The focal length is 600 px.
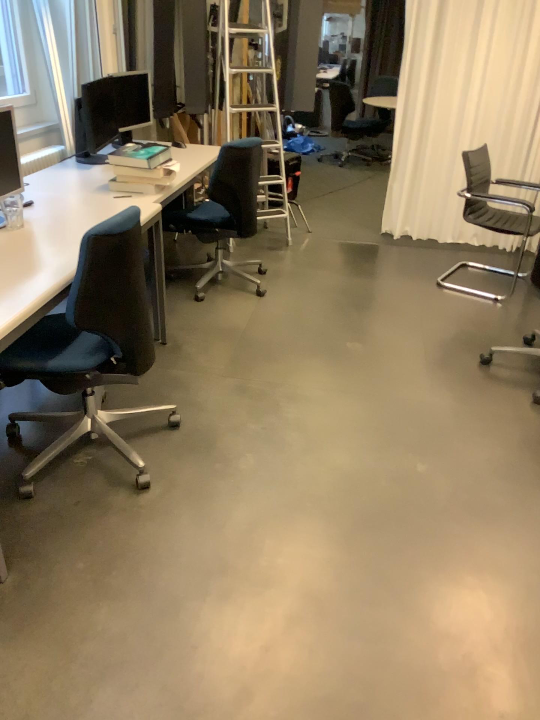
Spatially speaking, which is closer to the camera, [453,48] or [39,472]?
[39,472]

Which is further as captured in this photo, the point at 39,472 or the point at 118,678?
the point at 39,472

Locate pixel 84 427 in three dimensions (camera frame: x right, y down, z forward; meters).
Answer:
(-0.73, 0.30, 2.35)

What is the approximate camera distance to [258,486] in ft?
7.11

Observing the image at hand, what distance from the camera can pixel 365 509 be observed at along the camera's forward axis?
82.0 inches

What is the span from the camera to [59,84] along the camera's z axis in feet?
13.6

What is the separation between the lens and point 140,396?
264cm

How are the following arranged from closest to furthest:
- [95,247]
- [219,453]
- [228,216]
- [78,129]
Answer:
[95,247], [219,453], [228,216], [78,129]

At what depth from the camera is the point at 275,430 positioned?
2480 mm

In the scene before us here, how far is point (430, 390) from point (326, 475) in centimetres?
84

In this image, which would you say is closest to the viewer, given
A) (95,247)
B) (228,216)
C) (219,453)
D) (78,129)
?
(95,247)

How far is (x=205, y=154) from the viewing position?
3.59 meters

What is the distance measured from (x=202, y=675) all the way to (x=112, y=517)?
2.13ft

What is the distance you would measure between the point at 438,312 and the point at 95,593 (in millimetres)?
2620

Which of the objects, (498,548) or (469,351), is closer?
(498,548)

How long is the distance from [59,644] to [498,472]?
163 cm

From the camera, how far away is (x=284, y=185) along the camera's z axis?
4.95 metres

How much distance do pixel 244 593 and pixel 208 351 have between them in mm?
1517

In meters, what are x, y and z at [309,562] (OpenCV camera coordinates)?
(0.13, 0.66, 1.85)

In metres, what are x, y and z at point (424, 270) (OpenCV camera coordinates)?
(1.12, -0.59, 4.28)

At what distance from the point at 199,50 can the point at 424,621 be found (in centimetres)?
382

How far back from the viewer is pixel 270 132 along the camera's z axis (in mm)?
4418

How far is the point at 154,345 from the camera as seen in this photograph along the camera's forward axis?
10.00ft
